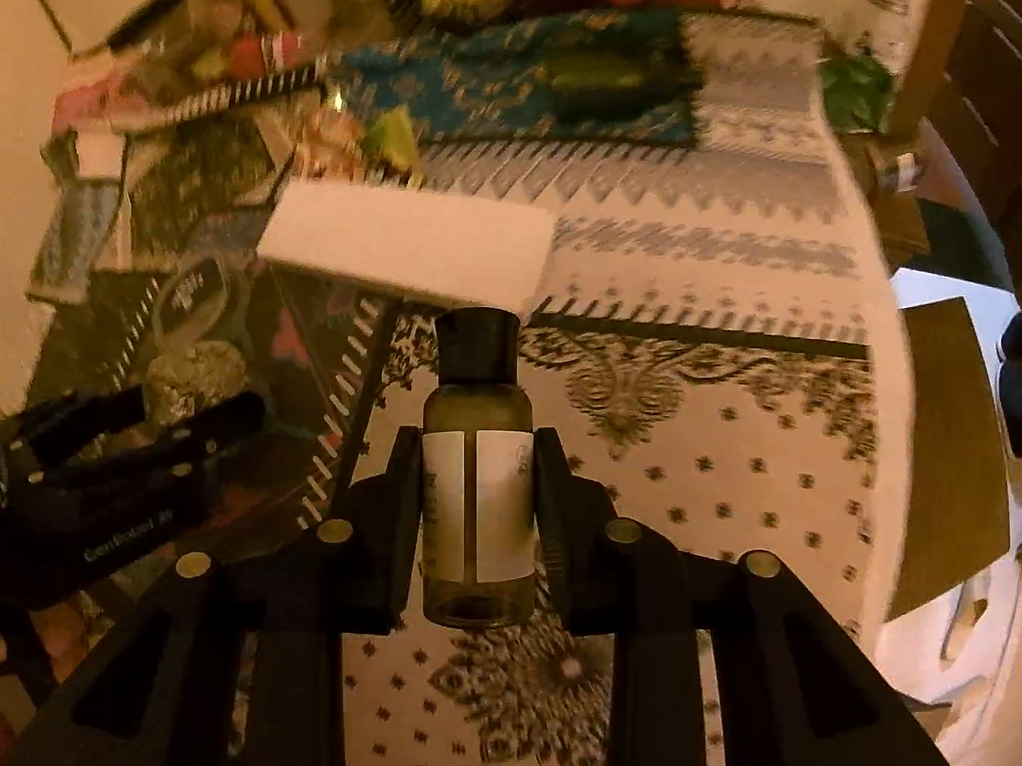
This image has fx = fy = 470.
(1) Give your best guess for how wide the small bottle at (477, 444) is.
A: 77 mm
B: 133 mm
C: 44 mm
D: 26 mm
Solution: D
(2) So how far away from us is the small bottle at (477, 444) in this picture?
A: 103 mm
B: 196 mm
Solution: A
